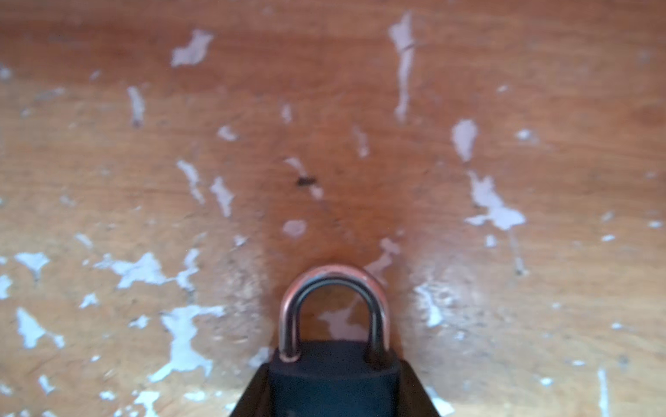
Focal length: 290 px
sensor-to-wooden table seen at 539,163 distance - 0.079 m
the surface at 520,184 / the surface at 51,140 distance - 0.129 m
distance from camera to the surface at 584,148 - 0.077 m
